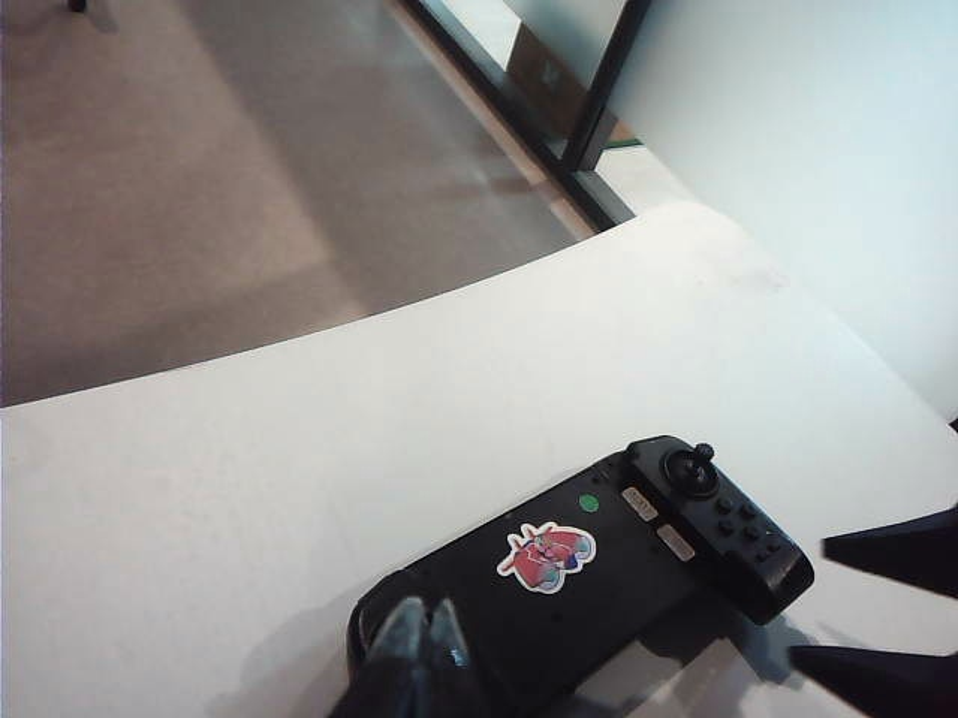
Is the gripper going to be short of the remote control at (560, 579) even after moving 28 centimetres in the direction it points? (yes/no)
No.
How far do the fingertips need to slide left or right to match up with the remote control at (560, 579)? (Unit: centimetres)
Roughly 3.9 centimetres to the right.
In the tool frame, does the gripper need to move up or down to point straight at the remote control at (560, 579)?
You'd move down.
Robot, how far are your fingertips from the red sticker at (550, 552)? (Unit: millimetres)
Close to 235 millimetres.
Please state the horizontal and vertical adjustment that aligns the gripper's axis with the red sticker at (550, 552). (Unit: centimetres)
Move the gripper 3.5 centimetres to the right and 15.5 centimetres down.
